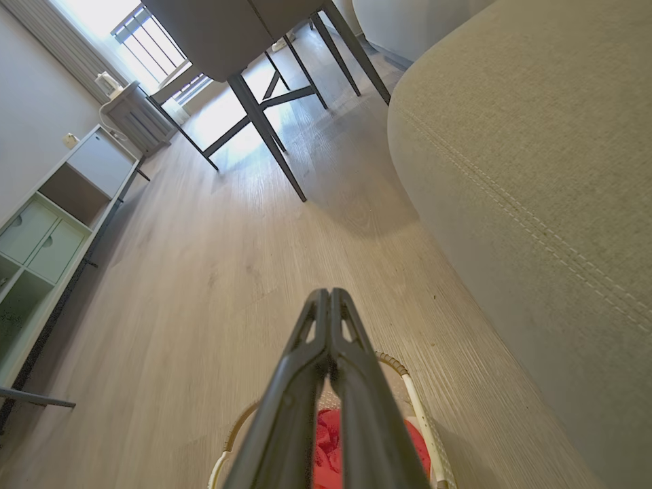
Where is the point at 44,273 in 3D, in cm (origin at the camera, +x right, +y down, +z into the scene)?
(-130.1, 13.4, 151.0)

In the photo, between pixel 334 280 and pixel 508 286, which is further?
pixel 334 280

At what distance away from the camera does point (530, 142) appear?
0.241 meters

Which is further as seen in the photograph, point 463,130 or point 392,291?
point 392,291

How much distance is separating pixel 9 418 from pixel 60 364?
31.3cm

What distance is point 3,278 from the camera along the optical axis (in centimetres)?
142.5

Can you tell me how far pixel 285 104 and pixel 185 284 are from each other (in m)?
1.212

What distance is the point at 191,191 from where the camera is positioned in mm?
1891

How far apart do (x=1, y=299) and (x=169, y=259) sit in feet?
2.308

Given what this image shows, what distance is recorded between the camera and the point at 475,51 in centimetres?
35.9

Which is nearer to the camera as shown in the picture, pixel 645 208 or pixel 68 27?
pixel 645 208

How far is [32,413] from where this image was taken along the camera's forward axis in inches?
50.36

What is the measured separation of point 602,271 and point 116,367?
1.341m

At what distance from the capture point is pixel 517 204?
0.233 m

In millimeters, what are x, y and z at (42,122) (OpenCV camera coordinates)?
(-2225, -957, 2540)

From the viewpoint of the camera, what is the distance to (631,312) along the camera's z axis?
0.170m

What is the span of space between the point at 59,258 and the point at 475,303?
1.891 metres

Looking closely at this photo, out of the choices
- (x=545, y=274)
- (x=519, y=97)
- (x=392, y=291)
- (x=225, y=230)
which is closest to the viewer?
(x=545, y=274)

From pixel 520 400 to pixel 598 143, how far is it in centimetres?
37.5

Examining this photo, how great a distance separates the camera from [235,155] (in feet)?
6.143

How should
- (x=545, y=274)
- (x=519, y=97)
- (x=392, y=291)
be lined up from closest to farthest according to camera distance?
(x=545, y=274)
(x=519, y=97)
(x=392, y=291)

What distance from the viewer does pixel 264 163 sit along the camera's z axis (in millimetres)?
1535

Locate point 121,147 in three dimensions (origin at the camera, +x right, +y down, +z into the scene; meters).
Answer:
(-1.587, -0.751, 2.554)
